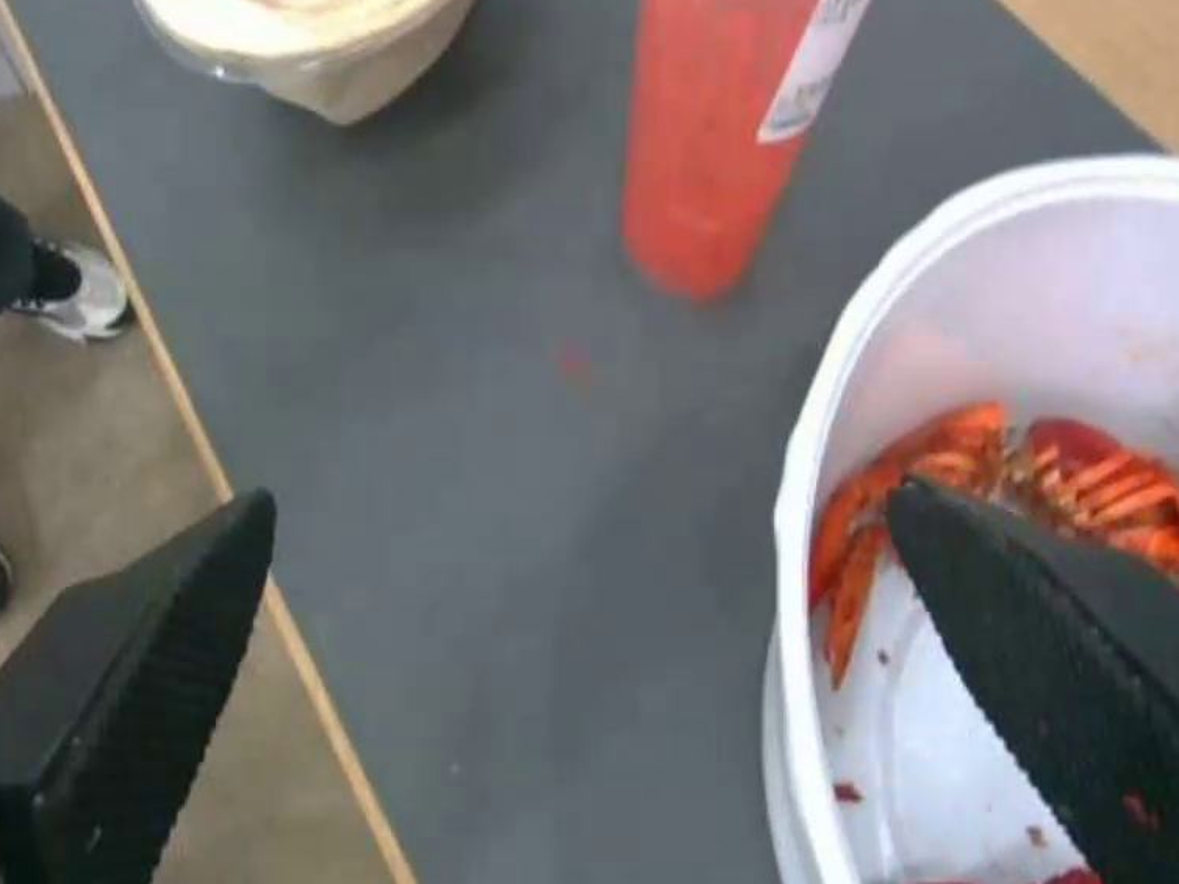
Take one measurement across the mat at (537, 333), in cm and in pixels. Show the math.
Real size ≈ 40.4 cm
Edges: (232, 476), (1081, 81)
Apparent size = √((1081 − 232)² + (476 − 81)²) = 936 px
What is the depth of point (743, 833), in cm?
23.8
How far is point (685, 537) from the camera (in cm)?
27.2
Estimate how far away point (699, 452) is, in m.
0.284
